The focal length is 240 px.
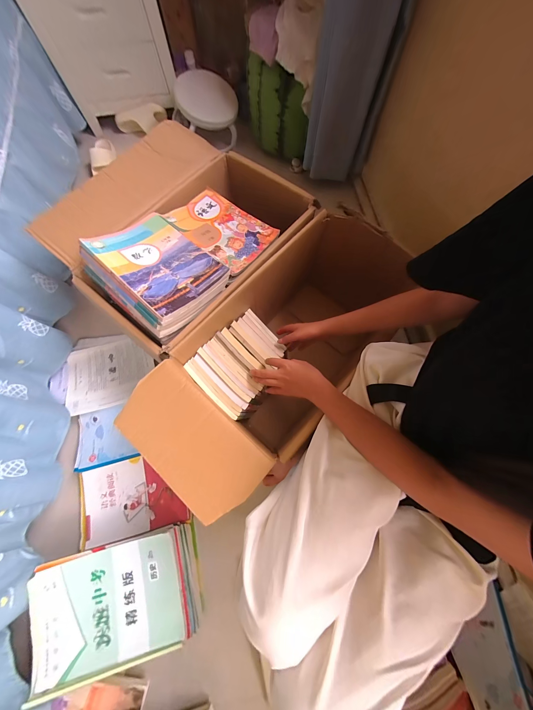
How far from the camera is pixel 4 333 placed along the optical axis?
57.9 cm

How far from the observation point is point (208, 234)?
62.8 centimetres

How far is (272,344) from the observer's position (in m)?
0.600

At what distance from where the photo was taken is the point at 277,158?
1056 mm

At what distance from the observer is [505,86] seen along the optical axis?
1.614 ft

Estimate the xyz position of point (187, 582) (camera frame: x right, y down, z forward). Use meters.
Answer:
(-0.178, 0.513, 0.548)

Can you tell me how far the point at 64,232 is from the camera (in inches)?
22.33

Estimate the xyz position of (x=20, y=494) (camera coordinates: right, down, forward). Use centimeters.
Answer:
(-55.1, 31.1, 54.5)

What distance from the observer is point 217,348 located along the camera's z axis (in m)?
0.568

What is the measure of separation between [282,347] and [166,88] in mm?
1339

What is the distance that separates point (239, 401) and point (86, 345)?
2.019ft

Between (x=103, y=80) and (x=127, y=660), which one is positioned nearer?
(x=127, y=660)

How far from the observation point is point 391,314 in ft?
1.436

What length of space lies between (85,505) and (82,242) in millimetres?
660

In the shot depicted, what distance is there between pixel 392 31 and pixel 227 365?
904 mm

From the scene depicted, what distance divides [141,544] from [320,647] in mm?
425

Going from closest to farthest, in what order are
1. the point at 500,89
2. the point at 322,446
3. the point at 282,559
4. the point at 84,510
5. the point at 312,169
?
the point at 282,559
the point at 322,446
the point at 500,89
the point at 84,510
the point at 312,169

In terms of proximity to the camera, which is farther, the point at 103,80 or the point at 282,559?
the point at 103,80

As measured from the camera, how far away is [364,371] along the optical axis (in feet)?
1.413

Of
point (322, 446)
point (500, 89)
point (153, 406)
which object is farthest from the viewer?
point (500, 89)

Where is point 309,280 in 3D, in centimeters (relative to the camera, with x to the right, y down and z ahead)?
(14.2, -24.2, 79.5)

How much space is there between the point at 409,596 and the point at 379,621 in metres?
0.052

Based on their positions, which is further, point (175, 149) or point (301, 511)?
point (175, 149)
